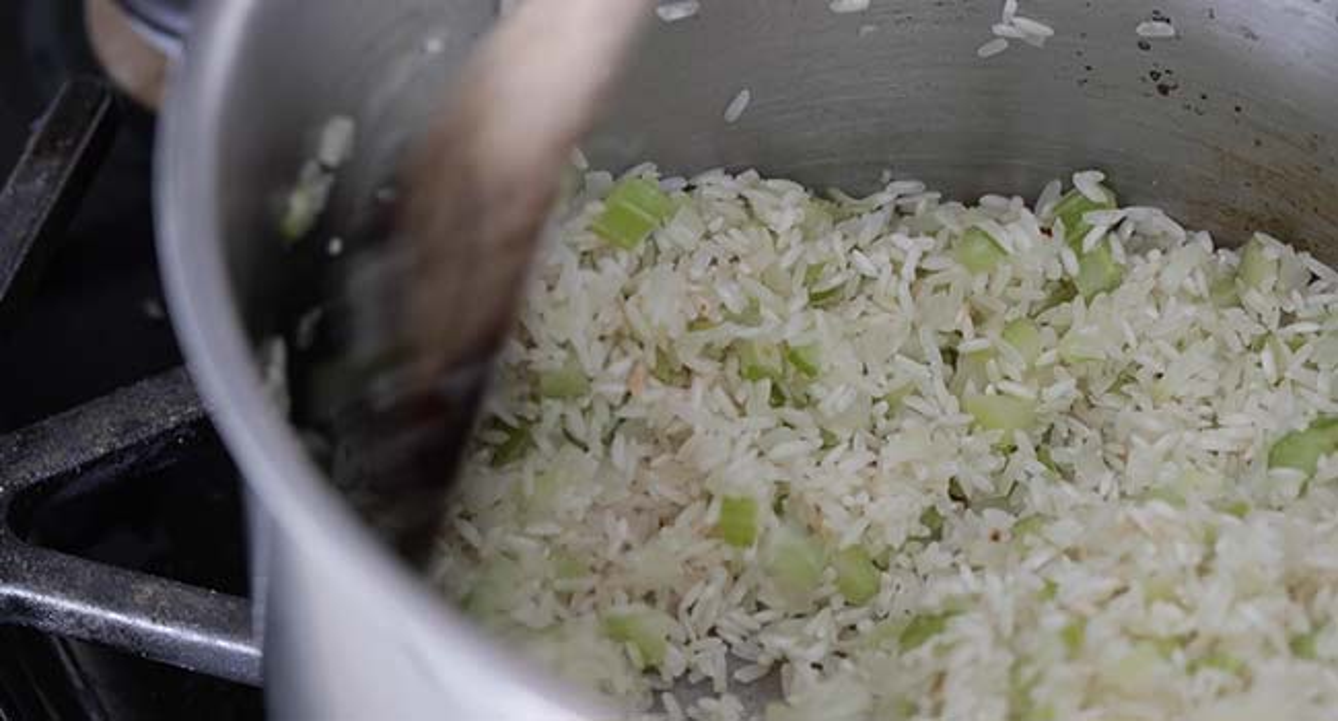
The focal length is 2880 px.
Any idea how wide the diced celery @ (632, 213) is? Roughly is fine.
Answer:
1 cm
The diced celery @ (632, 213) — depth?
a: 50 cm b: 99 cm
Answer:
a
